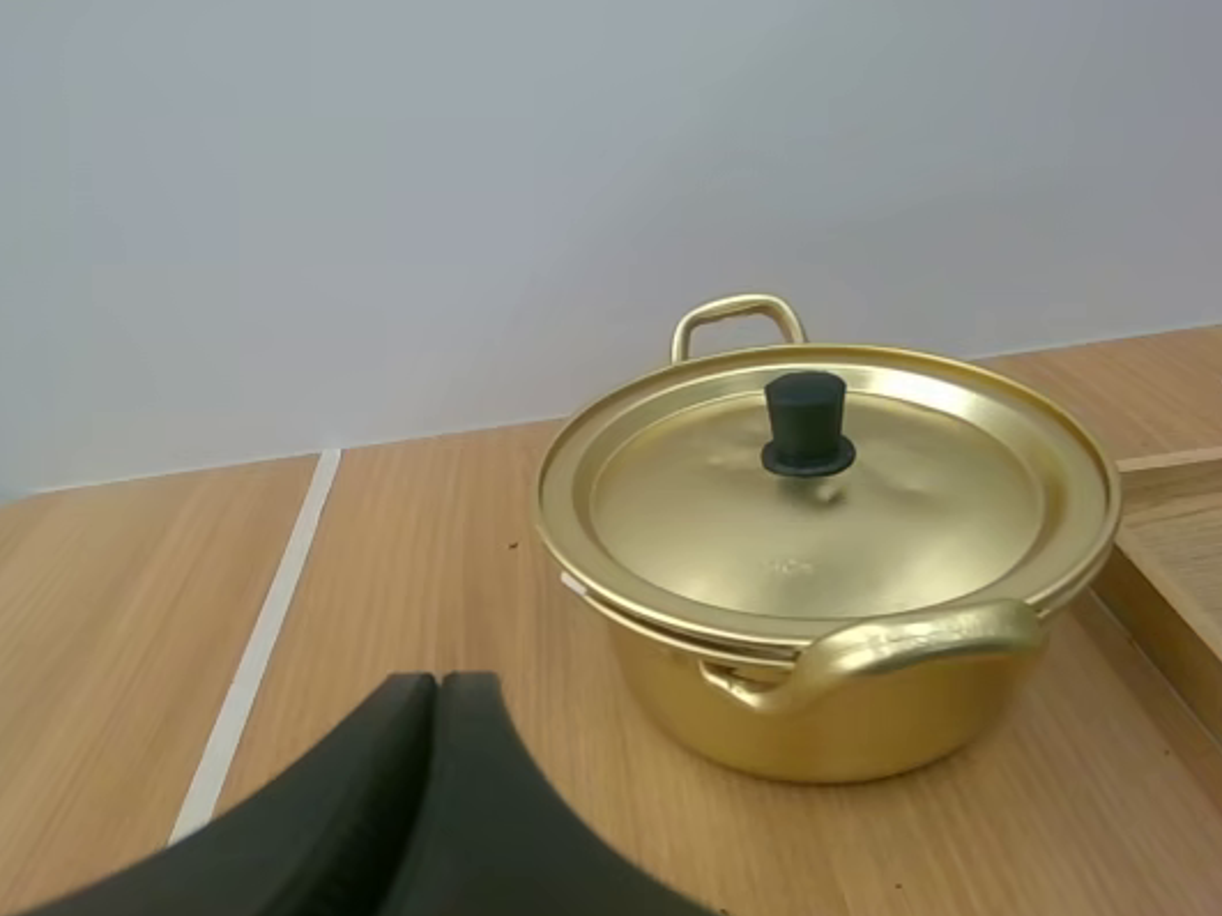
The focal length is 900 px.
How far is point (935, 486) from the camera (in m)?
0.263
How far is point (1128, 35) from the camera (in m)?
0.394
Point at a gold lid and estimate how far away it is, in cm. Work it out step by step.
Pixel: (976, 493)
Opposite edges: (577, 415), (1080, 587)
Size in pixels = sqrt((1080 - 577)**2 + (587 - 415)**2) = 532 px
True size ~ 16.8 cm
Distance from the camera = focal length * true size / size in pixels = 900 * 16.8 / 532 = 28.4 cm
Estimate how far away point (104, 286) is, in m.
0.457
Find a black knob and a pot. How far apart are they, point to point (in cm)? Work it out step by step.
Black knob: at (806, 401), depth ~ 25.8 cm
Pot: at (827, 544), depth ~ 24.6 cm
Gap in the image plane ~ 4.1 cm
Depth gap = 25.8 - 24.6 = 1.2 cm
Straight-line distance = sqrt(gap in the image plane**2 + depth gap**2) = sqrt(4.1**2 + 1.2**2) = 4.3 cm
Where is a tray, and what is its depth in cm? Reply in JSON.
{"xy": [1186, 581], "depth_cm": 30.3}
